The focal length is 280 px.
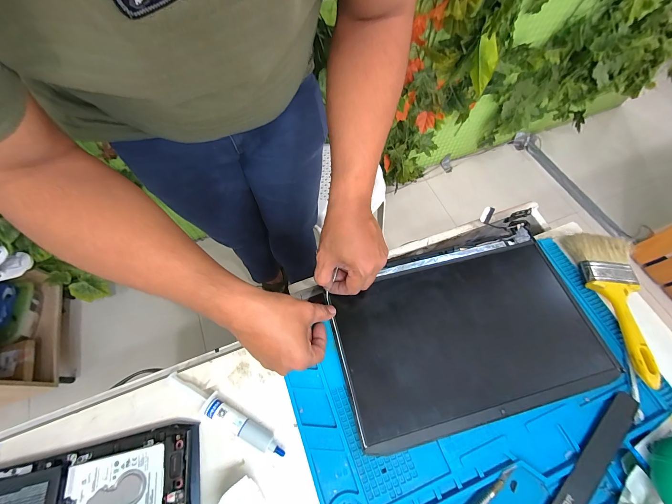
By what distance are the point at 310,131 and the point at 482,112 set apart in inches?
46.49

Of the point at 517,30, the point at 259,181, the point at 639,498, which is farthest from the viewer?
the point at 517,30

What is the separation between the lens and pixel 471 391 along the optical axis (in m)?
0.363

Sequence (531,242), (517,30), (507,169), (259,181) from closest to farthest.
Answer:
1. (531,242)
2. (259,181)
3. (517,30)
4. (507,169)

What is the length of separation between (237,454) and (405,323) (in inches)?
10.62

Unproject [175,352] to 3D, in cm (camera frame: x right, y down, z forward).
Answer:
(-65.3, 41.0, 115.6)

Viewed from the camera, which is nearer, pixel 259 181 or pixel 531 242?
pixel 531 242

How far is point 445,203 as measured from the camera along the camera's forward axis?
57.47 inches

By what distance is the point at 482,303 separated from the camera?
1.389 ft

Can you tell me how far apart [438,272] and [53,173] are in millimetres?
458

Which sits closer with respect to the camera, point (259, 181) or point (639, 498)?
point (639, 498)

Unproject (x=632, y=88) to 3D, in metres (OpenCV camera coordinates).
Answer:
(1.517, -0.840, 1.452)

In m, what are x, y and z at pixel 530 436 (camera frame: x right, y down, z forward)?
(0.241, 0.228, 0.351)

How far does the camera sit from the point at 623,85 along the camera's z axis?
4.854 ft

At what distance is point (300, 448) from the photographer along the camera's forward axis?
0.346 m

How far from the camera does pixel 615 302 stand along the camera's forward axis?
1.355 ft

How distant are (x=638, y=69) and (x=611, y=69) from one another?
0.177 m

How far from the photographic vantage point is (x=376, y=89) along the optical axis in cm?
33.6

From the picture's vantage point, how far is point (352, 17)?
0.320 m

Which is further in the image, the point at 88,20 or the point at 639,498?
the point at 639,498

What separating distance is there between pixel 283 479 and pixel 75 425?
26.8cm

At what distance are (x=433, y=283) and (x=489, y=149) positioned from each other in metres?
1.509

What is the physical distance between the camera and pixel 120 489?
0.305 m
